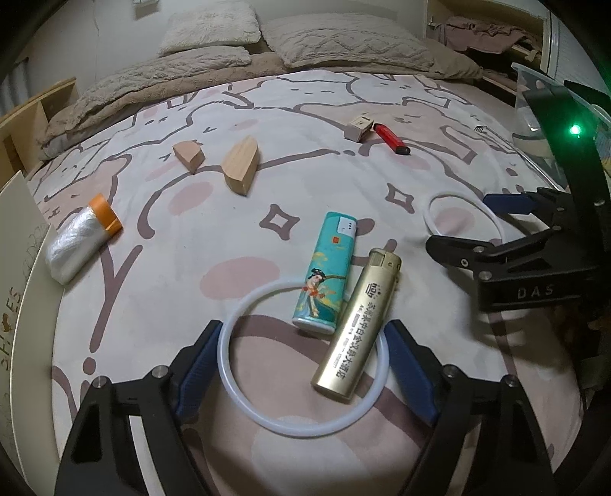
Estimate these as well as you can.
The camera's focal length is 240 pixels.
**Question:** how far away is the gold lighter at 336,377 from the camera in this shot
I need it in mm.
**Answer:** About 89mm

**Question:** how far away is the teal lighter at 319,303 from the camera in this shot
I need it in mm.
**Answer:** About 109mm

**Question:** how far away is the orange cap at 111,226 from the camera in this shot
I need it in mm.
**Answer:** About 153mm

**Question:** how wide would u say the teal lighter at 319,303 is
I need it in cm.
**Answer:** About 2cm

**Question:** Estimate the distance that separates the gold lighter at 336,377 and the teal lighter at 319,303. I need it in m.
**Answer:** About 0.04m

